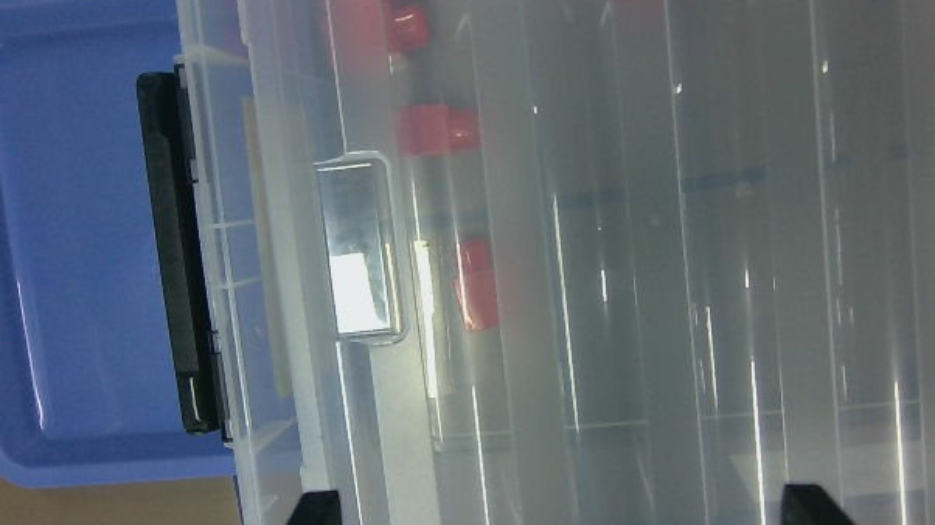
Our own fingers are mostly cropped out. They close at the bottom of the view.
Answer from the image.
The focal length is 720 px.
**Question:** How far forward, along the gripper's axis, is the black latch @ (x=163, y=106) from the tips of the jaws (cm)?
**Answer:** 19.2 cm.

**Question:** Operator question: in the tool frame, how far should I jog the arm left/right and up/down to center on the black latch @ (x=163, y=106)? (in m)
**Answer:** Left 0.173 m; up 0.102 m.

